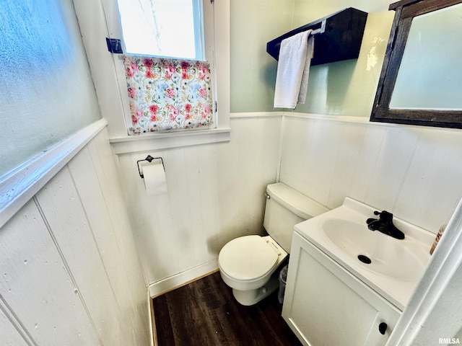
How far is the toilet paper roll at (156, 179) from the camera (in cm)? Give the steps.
Opposite edges: (154, 163), (154, 194)
Actual span ≈ 18.0 cm
Span in pixels = 194 - 163 = 31 px
Focal length ≈ 190 px
Distance = focal length × actual span / span in pixels = 190 × 18.0 / 31 = 110.3 cm
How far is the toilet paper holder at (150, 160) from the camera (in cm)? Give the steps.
Opposite edges: (137, 169), (163, 160)
Actual span ≈ 16.5 cm
Span in pixels = √((163 - 137)² + (169 - 160)²) = 28 px
Distance = focal length × actual span / span in pixels = 190 × 16.5 / 28 = 112.0 cm
